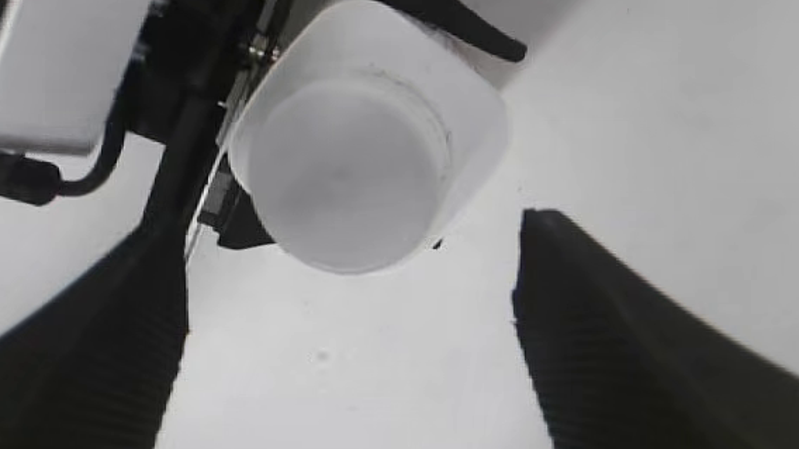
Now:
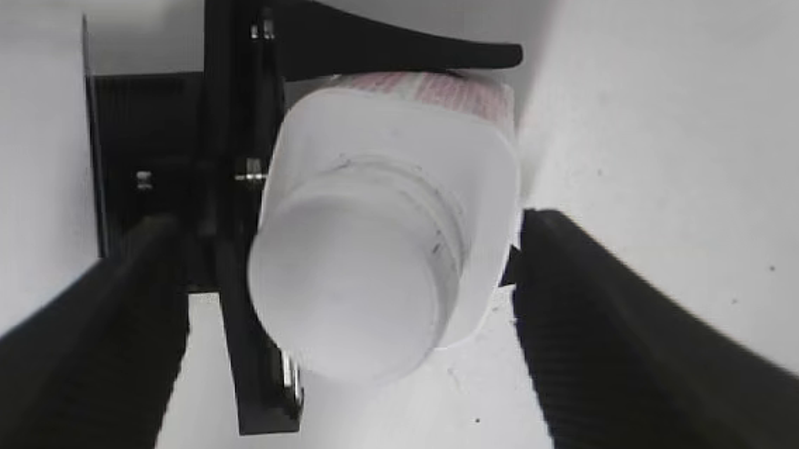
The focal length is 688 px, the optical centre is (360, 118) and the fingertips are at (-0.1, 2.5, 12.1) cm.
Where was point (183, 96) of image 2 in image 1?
out of view
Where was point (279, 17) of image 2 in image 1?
out of view
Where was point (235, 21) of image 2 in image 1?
out of view
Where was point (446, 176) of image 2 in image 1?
[456, 125]
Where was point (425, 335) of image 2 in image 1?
[400, 249]
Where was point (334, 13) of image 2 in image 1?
out of view
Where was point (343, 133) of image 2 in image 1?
[381, 47]
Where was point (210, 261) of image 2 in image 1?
[178, 110]
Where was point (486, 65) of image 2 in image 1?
[490, 50]
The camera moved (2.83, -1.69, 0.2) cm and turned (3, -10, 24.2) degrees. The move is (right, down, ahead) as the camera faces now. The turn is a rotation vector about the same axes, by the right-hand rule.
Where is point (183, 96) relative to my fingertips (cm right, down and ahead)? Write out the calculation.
In image 1: out of view, so can't triangulate
Estimated depth ~ 18.0 cm
Right of the camera = (x - centre x) * depth / focal length = (183 - 360) * 18.0 / 688 = -4.6 cm
Down from the camera = (y - centre y) * depth / focal length = (96 - 118) * 18.0 / 688 = -0.6 cm
From the fingertips = (right, down, depth) - fingertips = (-4.6, -0.6, 18.0) - (-0.1, 2.5, 12.1) = (-4.5, -3.1, 5.9) cm
Between the fingers? no
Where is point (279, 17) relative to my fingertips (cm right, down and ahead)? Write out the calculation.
In image 1: out of view, so can't triangulate
Estimated depth ~ 18.0 cm
Right of the camera = (x - centre x) * depth / focal length = (279 - 360) * 18.0 / 688 = -2.1 cm
Down from the camera = (y - centre y) * depth / focal length = (17 - 118) * 18.0 / 688 = -2.6 cm
From the fingertips = (right, down, depth) - fingertips = (-2.1, -2.6, 18.0) - (-0.1, 2.5, 12.1) = (-2.0, -5.1, 5.9) cm
Between the fingers? no
